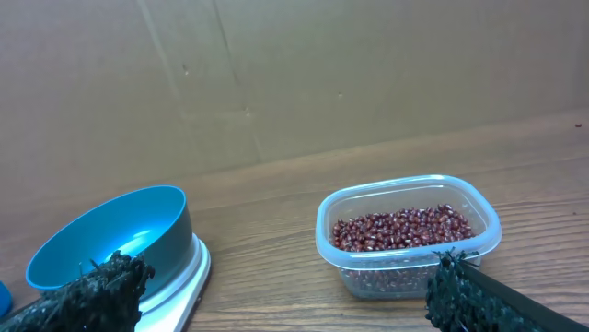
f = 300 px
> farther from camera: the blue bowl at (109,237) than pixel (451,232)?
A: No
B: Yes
B
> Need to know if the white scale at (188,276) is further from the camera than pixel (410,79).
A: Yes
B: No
B
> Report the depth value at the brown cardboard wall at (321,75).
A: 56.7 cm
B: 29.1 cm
A
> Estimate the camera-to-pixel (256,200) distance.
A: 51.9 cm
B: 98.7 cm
A
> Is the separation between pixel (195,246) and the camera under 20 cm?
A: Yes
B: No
B
